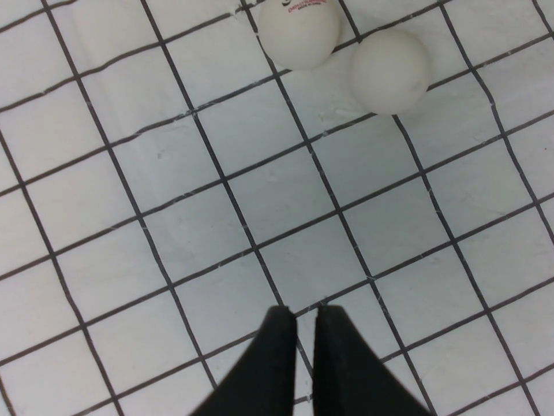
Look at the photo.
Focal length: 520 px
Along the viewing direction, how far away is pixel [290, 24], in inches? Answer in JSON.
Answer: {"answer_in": 9.4}
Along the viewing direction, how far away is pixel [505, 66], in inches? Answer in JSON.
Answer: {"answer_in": 10.7}
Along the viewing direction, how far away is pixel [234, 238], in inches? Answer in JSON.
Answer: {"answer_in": 10.4}
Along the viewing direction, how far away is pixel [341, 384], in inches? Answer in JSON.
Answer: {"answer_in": 3.2}
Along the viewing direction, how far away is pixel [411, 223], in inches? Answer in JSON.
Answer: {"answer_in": 10.5}
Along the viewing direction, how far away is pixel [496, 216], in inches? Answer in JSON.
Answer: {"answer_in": 10.5}
